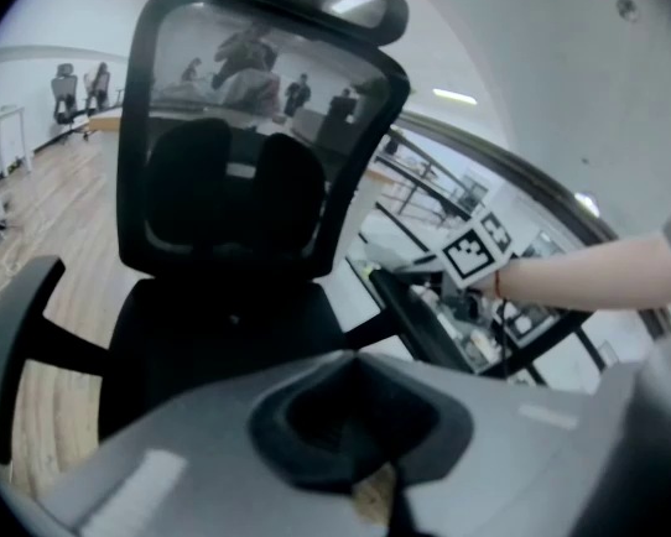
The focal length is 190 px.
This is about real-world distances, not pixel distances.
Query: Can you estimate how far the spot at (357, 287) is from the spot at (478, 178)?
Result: 5070 mm
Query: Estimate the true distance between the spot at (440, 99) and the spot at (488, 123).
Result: 1429 mm
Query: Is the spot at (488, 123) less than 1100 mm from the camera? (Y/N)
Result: N
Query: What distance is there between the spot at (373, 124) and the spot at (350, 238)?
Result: 447 mm
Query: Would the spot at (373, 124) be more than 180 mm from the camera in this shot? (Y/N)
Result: Y
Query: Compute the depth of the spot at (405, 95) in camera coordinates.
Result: 283 mm
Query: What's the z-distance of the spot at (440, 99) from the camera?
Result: 3255 mm
